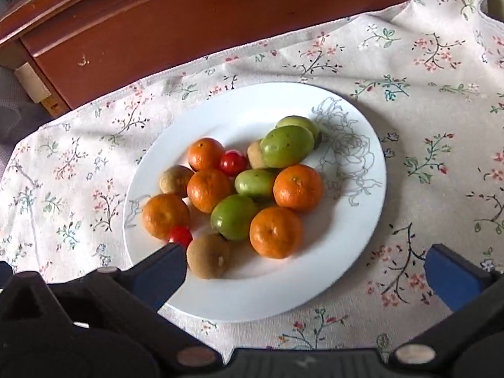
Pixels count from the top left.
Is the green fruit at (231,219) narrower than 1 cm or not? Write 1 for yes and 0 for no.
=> 0
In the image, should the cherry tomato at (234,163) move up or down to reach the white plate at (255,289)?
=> Down.
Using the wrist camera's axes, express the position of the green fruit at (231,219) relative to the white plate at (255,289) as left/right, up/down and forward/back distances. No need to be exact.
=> Left: 2 cm, then up: 4 cm, then forward: 1 cm.
